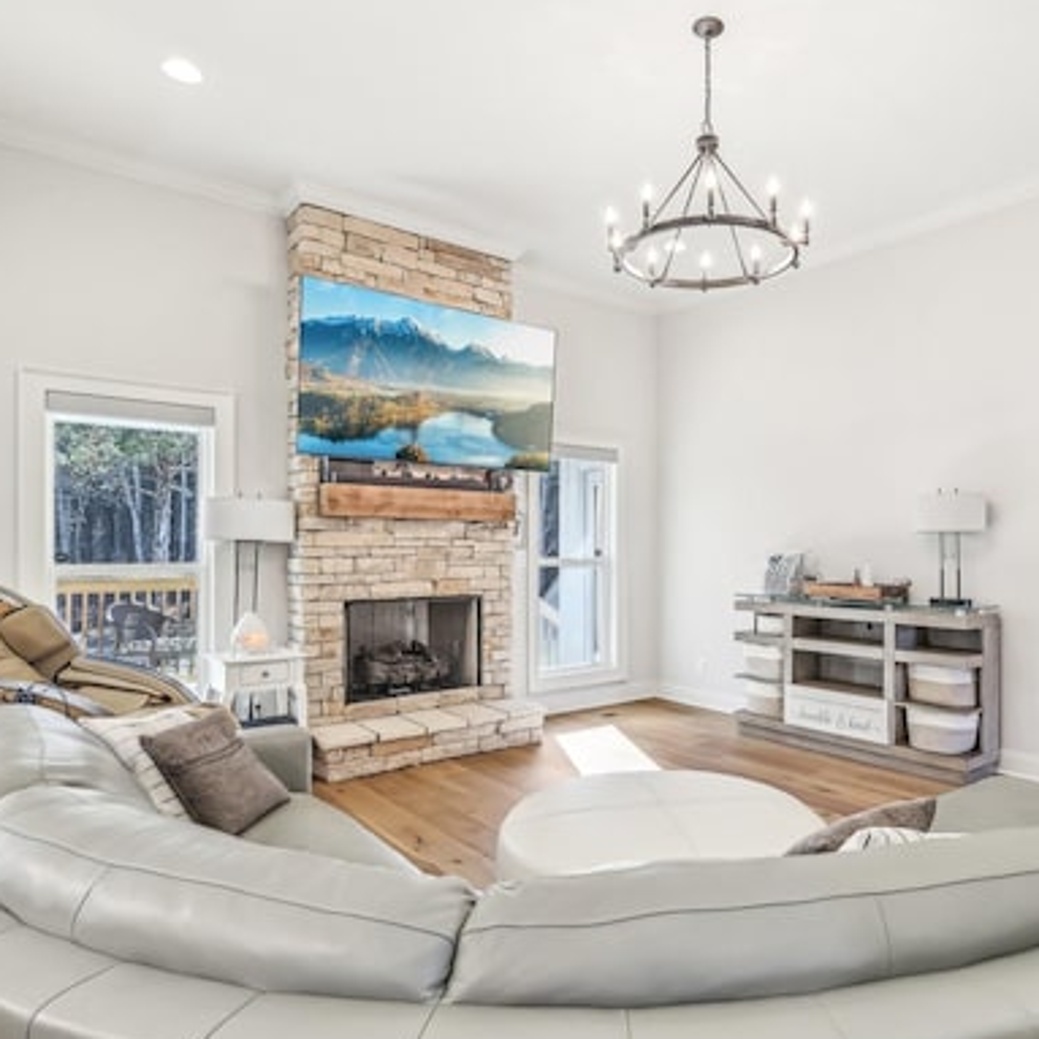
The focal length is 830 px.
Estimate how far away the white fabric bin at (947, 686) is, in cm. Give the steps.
Endpoints: (907, 682), (978, 690)
Real span ≈ 36.1 cm
Span in pixels = √((978 − 907)² + (690 − 682)²) = 71 px
Depth = focal length × real span ÷ span in pixels = 830 × 36.1 ÷ 71 = 422.0 cm
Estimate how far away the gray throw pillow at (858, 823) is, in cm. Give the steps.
Endpoints: (794, 843), (935, 813)
Real span ≈ 29.7 cm
Span in pixels = √((935 − 794)² + (843 − 813)²) = 144 px
Depth = focal length × real span ÷ span in pixels = 830 × 29.7 ÷ 144 = 171.2 cm
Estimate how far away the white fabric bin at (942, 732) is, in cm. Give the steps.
Endpoints: (906, 726), (979, 733)
Real span ≈ 37.0 cm
Span in pixels = √((979 − 906)² + (733 − 726)²) = 73 px
Depth = focal length × real span ÷ span in pixels = 830 × 37.0 ÷ 73 = 420.7 cm
